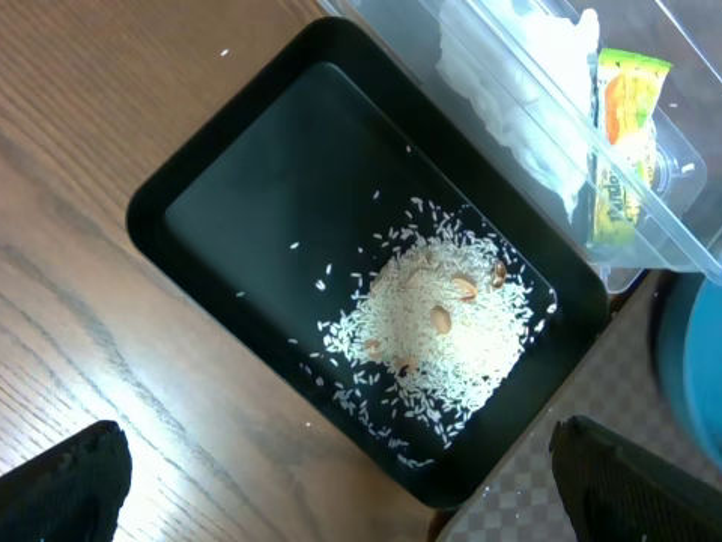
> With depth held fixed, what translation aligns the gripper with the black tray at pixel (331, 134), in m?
Left 0.004 m / up 0.010 m
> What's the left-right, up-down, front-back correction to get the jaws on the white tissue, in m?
Right 0.123 m / up 0.020 m / forward 0.250 m
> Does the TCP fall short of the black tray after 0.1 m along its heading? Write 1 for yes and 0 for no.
1
